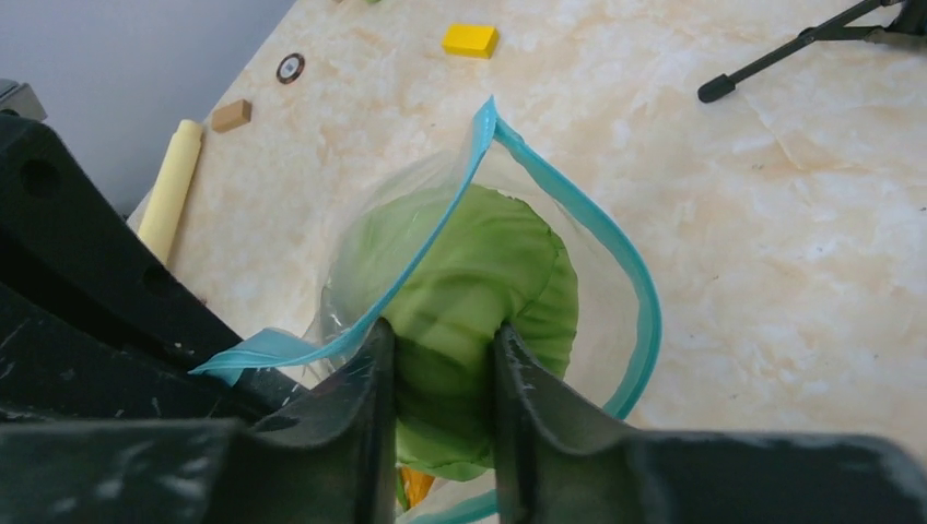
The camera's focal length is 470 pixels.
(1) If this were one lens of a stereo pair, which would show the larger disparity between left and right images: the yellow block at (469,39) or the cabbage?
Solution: The cabbage.
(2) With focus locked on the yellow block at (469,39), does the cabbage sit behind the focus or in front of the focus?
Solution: In front of the focus.
